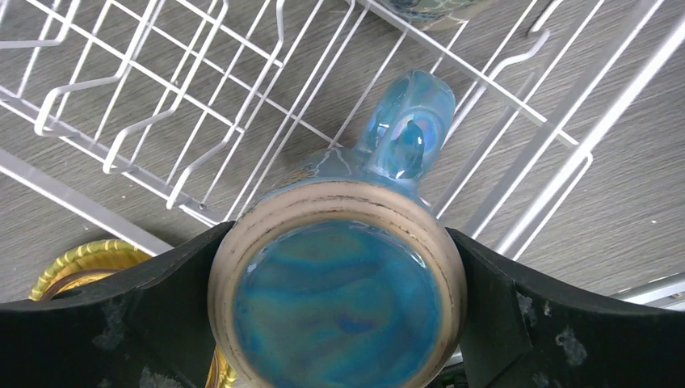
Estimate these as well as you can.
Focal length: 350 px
Compare the point at (128, 331) with the point at (242, 179): which one is closer to the camera? Tell me briefly.
Answer:
Closer: the point at (128, 331)
Compare the point at (130, 20) with the point at (657, 349): which one is closer to the camera? Tell me briefly.
Answer:
Closer: the point at (657, 349)
Compare the point at (472, 207) with the point at (394, 347): which one is closer to the camera? Tell me briefly.
Answer:
Closer: the point at (394, 347)
Quick one: depth of the point at (180, 280)? Roughly is fine. Tell me briefly.
Answer:
9 cm or so.
dist the point at (128, 331) to the point at (657, 349)? Roughly is fine. Tell me briefly.
Answer:
It comes to 9 cm.
